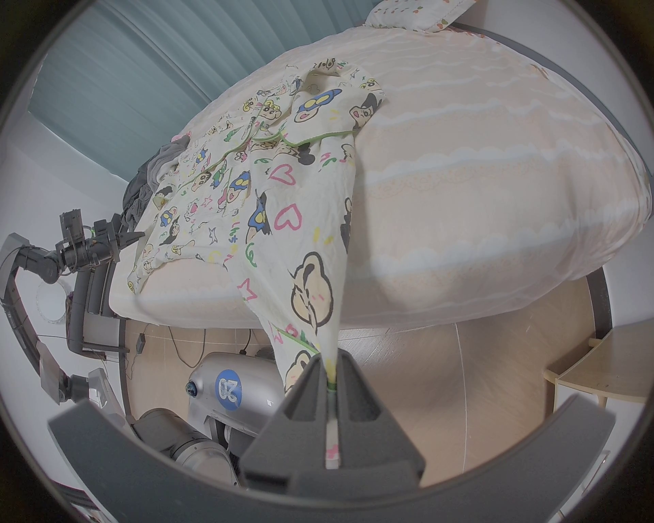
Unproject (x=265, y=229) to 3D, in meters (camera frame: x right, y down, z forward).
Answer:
(-0.050, -0.027, 0.140)

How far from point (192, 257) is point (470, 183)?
0.305 m

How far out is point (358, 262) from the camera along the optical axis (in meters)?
0.130

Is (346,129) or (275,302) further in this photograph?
(346,129)

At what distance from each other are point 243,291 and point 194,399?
0.510 m

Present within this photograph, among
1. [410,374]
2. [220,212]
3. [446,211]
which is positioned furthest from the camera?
[410,374]

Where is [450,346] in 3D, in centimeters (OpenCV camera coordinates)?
(34.3, 23.3, 39.9)

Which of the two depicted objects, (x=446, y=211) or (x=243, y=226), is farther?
(x=243, y=226)

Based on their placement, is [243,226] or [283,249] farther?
[243,226]

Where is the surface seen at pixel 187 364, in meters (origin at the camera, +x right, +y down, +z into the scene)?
(-0.772, 0.570, 0.736)

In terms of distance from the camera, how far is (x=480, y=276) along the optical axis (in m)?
0.106

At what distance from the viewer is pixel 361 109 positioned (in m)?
0.148

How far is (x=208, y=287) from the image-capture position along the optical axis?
7.34 inches

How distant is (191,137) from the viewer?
1.834ft

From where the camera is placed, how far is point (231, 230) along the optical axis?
6.55 inches

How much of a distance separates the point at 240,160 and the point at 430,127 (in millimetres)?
250

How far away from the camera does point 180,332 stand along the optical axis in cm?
82.9

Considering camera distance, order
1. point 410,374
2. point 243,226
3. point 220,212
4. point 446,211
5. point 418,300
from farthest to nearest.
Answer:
point 410,374 → point 220,212 → point 243,226 → point 418,300 → point 446,211

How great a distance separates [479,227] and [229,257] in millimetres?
204

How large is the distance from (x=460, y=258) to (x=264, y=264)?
0.463 ft

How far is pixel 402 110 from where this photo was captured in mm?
150

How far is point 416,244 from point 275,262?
0.101 m

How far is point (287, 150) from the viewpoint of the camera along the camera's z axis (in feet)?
0.462
